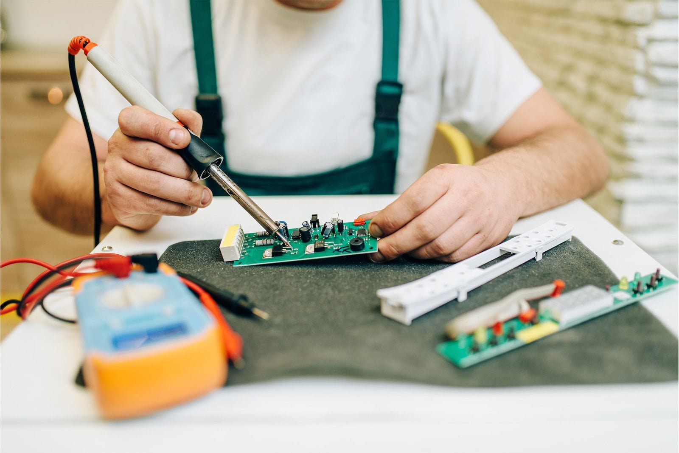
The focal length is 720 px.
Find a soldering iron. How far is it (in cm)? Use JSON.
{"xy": [193, 150], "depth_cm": 58.9}
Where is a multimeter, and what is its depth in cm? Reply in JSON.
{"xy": [146, 342], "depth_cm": 40.3}
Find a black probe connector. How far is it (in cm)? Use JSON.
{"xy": [228, 299], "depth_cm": 49.0}
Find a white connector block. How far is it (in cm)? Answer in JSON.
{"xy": [469, 273], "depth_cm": 50.8}
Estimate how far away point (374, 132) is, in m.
0.876
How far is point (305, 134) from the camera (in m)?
0.873
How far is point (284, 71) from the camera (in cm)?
86.4
